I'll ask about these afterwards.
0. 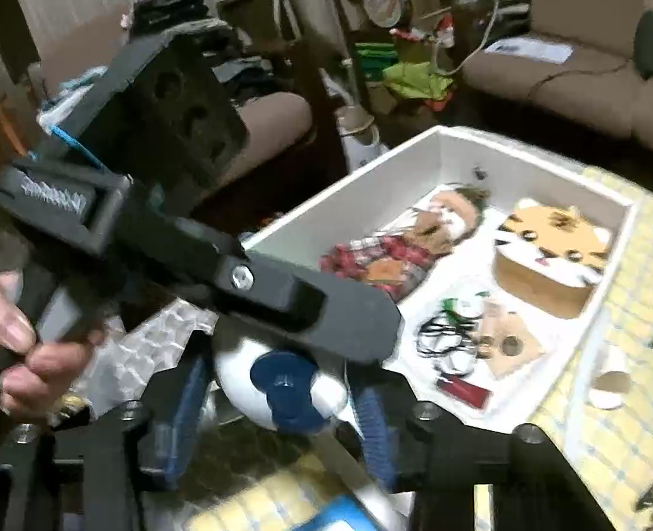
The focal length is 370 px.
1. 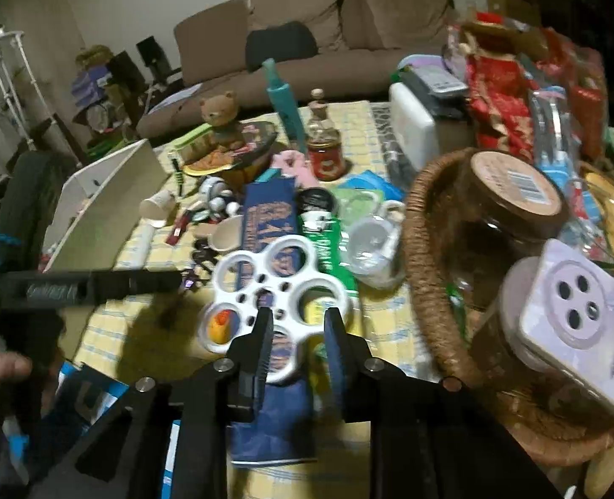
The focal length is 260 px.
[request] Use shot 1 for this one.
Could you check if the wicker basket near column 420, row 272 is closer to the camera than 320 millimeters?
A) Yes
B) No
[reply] A) Yes
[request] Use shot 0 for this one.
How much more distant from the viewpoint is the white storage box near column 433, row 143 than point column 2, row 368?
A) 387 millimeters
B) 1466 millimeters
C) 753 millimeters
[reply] A) 387 millimeters
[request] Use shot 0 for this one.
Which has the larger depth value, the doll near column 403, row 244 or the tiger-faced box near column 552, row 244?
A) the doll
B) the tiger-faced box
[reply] A) the doll
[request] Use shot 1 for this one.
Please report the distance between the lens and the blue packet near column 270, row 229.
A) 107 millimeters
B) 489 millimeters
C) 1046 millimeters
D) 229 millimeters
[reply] D) 229 millimeters
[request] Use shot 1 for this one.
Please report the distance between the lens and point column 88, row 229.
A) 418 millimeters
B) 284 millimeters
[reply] B) 284 millimeters
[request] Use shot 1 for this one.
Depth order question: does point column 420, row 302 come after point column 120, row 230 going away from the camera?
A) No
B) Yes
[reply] A) No
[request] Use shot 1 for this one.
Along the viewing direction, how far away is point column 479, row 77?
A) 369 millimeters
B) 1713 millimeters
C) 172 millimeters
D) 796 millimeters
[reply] C) 172 millimeters
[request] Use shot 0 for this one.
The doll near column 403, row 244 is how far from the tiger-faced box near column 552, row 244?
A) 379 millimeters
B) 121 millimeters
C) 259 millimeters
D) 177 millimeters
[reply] D) 177 millimeters
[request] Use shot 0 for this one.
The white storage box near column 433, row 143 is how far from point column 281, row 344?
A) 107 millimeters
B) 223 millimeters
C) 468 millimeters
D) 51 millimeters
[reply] C) 468 millimeters
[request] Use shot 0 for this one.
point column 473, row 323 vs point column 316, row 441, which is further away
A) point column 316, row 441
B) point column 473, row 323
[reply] B) point column 473, row 323
